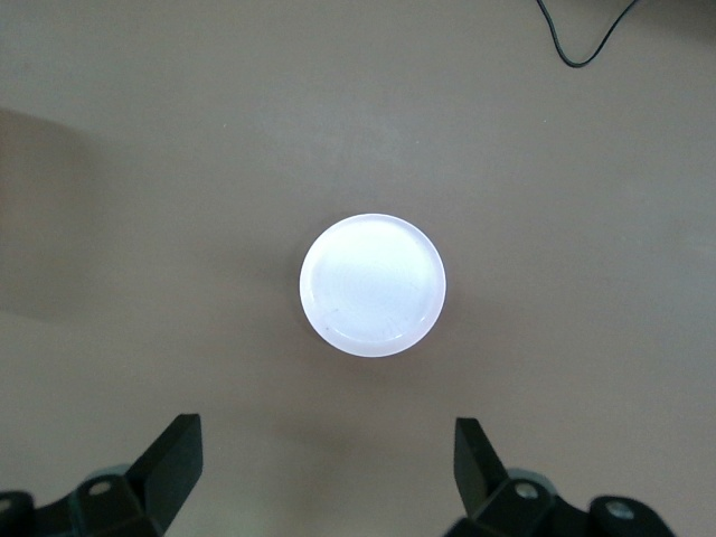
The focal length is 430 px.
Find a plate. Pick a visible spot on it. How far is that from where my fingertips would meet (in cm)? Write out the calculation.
Where the fingertips would meet: pixel (332, 427), depth ≈ 16.4 cm
Plate: pixel (371, 284), depth ≈ 55.9 cm
Ahead = object depth − fingertip depth = 55.9 − 16.4 = 39.5 cm
Right of the fingertips ≈ 2.5 cm
Down from the fingertips ≈ -4.1 cm
Distance = √(ahead² + right² + down²) = √(39.5² + 2.5² + (-4.1)²) = 39.8 cm
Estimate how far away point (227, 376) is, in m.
0.587
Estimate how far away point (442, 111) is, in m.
0.531
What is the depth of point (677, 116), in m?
0.529
